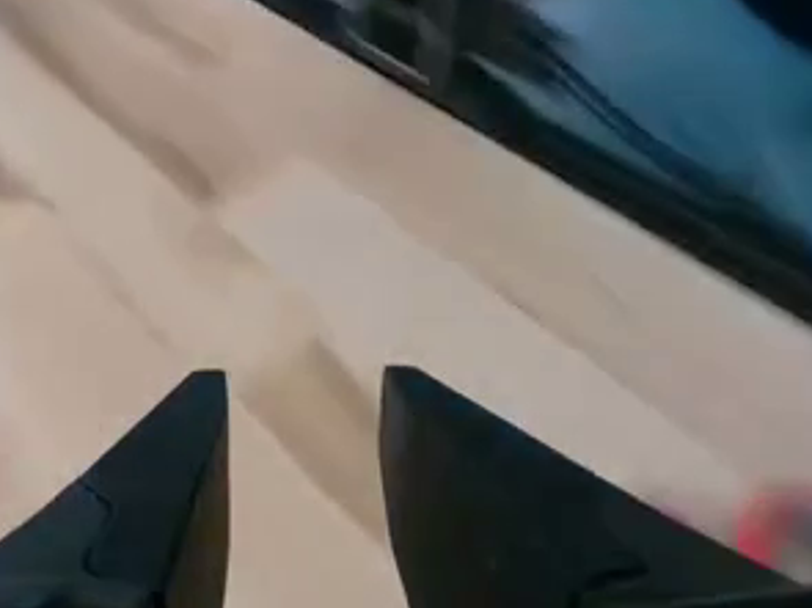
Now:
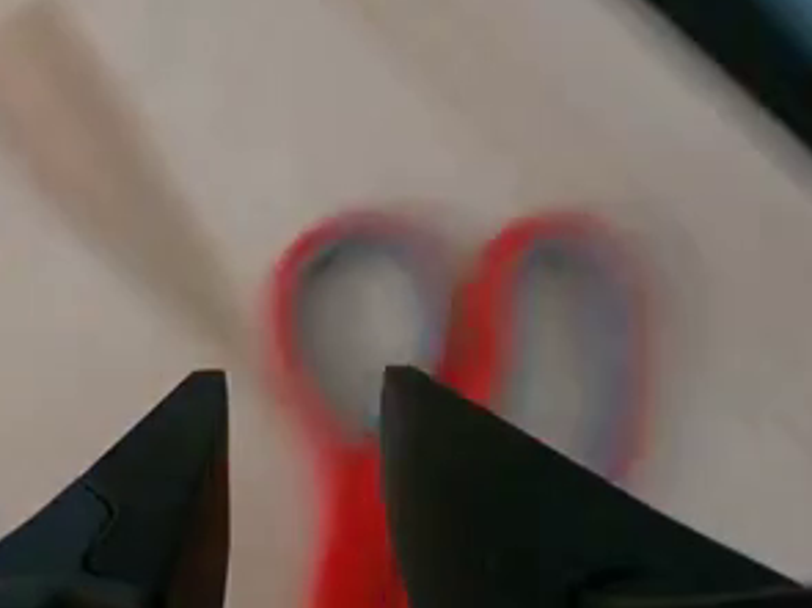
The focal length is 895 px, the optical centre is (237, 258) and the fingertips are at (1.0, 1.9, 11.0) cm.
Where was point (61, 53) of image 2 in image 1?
[329, 371]
